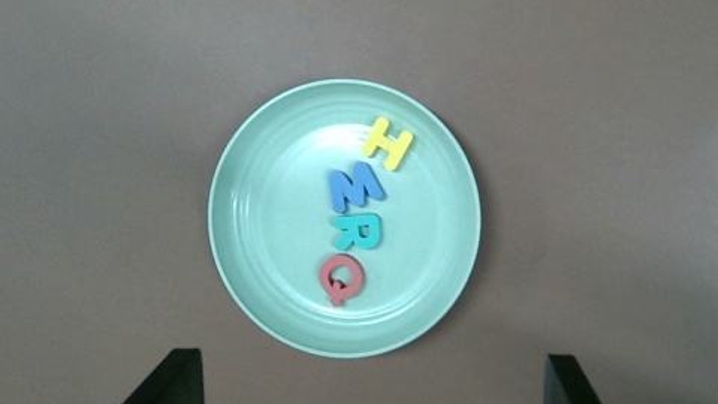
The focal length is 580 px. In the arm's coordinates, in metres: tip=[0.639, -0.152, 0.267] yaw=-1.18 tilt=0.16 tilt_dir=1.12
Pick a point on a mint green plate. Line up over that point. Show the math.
Mint green plate: at (272, 231)
Spot straight below the gripper: (435, 259)
Gap right in the picture ≈ -0.124 m
Gap up in the picture ≈ 0.020 m
Picture right, in the arm's axes = (cos(yaw), sin(yaw)) = (cos(-1.18), sin(-1.18)) = (0.381, -0.925)
Picture up, in the arm's axes = (-sin(yaw), cos(yaw)) = (0.925, 0.381)
Move = gap right × picture right + gap up × picture up = -0.124 × (0.381, -0.925) + 0.020 × (0.925, 0.381) = (-0.029, 0.122) m
New position = tip + move = (0.639, -0.152) + (-0.029, 0.122) = (0.610, -0.030) m
Length of the move = √((-0.029)² + 0.122²) = 0.125 m
Lined up before moving (within 0.02 m)? 0.125 ≥ 0.02, so no
